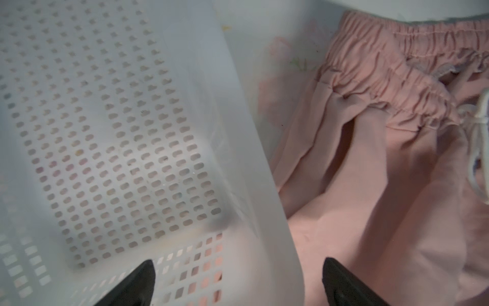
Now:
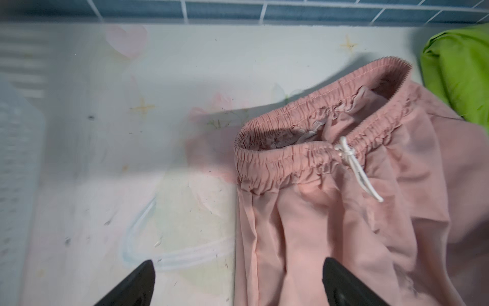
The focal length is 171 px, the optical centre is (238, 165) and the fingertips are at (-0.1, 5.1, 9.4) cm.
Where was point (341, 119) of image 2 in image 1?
[487, 77]
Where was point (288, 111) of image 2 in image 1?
[414, 33]
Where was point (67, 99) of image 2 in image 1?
out of view
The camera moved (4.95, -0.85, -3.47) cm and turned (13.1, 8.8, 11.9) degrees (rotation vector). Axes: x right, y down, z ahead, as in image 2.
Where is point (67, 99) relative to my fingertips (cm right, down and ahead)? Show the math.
In image 1: out of view, so can't triangulate
Depth ≈ 20.9 cm
Right of the camera ≈ -20.8 cm
Down from the camera ≈ -7.7 cm
Offset = (right, down, depth) − fingertips = (-20.8, -7.7, 20.9) − (-0.1, 5.1, 9.4) = (-20.7, -12.8, 11.5) cm
Between the fingers? no
